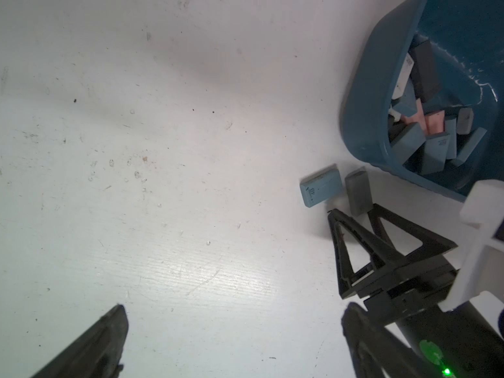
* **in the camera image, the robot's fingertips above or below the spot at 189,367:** Above
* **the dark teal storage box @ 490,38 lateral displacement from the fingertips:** Right by 10.0 in
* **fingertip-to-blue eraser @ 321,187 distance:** 6.9 in
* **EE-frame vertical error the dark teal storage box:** Up by 4.6 in
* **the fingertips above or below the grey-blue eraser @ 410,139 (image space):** Below
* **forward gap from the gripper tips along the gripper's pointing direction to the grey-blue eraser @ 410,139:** 6.8 in
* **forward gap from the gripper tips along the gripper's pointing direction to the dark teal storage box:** 7.7 in
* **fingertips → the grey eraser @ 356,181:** 8.5 in
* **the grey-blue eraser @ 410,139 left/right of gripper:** Right
